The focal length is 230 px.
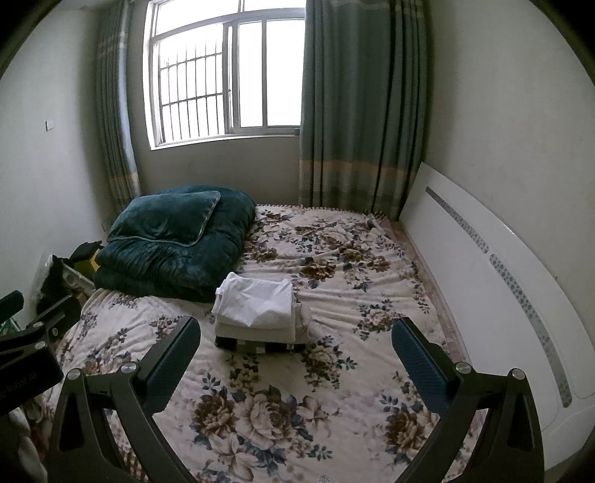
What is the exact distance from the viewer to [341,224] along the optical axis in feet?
4.068

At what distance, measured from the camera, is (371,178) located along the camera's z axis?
1354mm

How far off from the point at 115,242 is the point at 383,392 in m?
1.239

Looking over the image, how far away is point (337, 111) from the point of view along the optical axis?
1.153m

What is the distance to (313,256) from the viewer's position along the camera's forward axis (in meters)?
0.997

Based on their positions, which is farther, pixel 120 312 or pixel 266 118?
pixel 266 118

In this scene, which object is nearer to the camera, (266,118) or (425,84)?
(425,84)

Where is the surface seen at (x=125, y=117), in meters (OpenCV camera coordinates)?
(-1.278, -0.992, 1.117)

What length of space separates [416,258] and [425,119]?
2.995 ft

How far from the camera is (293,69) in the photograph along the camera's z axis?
44.78 inches

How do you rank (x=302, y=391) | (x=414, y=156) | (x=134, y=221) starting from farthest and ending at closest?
(x=414, y=156), (x=134, y=221), (x=302, y=391)

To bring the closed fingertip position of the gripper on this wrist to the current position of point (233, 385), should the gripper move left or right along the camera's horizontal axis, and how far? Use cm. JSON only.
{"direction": "left", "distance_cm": 17.8}

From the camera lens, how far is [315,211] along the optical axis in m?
1.357

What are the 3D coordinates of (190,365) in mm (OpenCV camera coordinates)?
(-318, 347, 569)

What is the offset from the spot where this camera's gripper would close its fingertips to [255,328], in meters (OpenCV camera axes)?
(-0.109, 0.170, 0.438)

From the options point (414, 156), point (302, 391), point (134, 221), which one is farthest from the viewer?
point (414, 156)

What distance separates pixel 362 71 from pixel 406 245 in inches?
40.91

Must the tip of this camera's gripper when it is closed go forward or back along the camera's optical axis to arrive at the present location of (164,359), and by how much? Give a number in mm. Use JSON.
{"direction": "back", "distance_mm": 50}

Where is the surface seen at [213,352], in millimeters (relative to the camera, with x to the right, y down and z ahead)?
(-256, 314, 619)

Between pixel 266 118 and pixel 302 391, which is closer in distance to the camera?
pixel 302 391

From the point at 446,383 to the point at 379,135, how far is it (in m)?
1.412

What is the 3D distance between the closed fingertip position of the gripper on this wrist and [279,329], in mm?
476

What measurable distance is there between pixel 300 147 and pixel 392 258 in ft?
2.771

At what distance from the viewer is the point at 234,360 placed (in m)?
0.605

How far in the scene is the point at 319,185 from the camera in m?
1.420

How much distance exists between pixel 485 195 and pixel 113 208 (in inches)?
100.10

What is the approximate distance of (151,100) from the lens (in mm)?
1200
